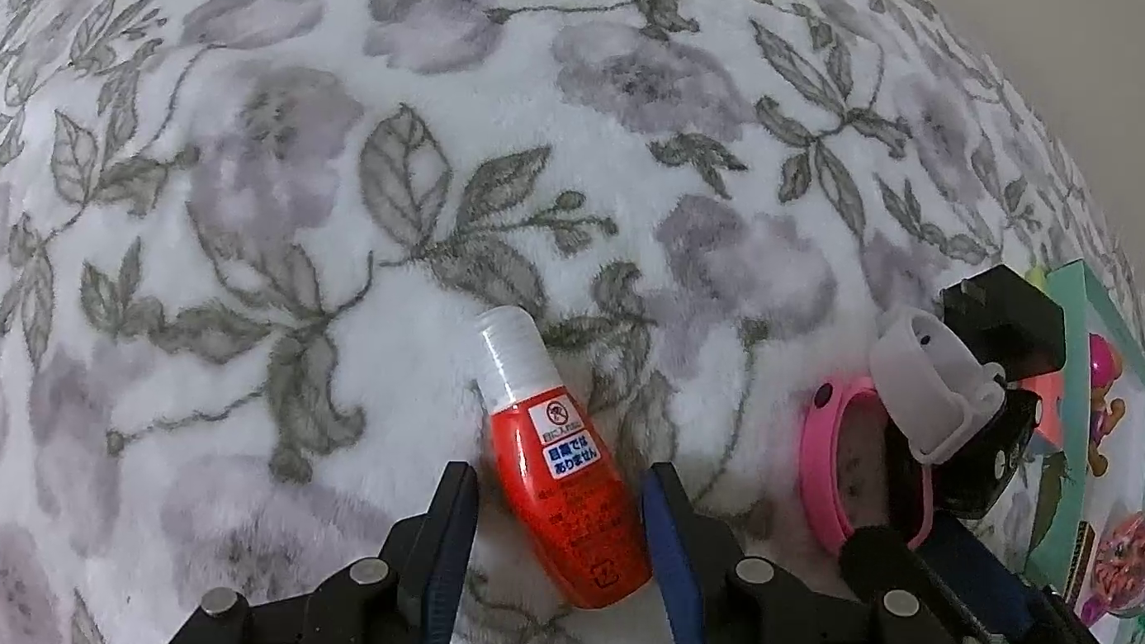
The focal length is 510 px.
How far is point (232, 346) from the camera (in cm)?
12.1
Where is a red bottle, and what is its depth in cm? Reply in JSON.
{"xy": [566, 490], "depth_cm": 11.0}
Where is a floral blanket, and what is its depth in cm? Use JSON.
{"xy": [393, 111], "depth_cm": 14.4}
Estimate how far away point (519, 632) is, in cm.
11.9
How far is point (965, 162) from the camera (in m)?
0.196
